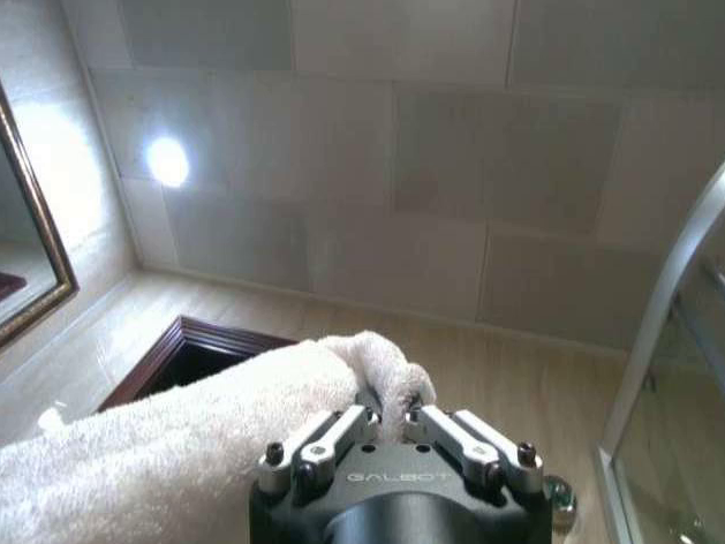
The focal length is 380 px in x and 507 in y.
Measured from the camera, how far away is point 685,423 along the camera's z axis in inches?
27.49

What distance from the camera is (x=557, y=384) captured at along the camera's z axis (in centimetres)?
108.7

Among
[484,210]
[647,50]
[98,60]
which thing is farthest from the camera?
[98,60]

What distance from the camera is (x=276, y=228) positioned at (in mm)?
1353

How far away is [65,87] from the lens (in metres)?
1.287

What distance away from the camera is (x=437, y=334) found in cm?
125.0

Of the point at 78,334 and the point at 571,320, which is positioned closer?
the point at 571,320

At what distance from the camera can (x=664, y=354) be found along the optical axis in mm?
740

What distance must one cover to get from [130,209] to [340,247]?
91.0cm

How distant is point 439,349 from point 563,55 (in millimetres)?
700

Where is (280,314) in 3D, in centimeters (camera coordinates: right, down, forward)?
(-29.8, 11.5, 136.8)

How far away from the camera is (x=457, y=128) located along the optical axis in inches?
41.29

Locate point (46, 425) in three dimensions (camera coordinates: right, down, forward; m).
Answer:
(-0.905, 0.331, 1.071)

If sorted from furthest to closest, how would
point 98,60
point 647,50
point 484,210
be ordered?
1. point 98,60
2. point 484,210
3. point 647,50

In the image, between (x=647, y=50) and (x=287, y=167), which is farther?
(x=287, y=167)

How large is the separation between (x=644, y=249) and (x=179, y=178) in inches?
60.06

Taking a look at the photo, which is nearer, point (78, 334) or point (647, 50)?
point (647, 50)

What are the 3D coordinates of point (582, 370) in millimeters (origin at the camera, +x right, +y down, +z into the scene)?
(668, 224, 1114)

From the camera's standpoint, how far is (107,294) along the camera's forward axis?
59.13 inches

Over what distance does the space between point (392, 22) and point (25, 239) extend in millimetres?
1288

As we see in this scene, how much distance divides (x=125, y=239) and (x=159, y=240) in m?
0.146

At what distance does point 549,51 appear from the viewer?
919mm

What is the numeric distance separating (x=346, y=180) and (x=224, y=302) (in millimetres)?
609
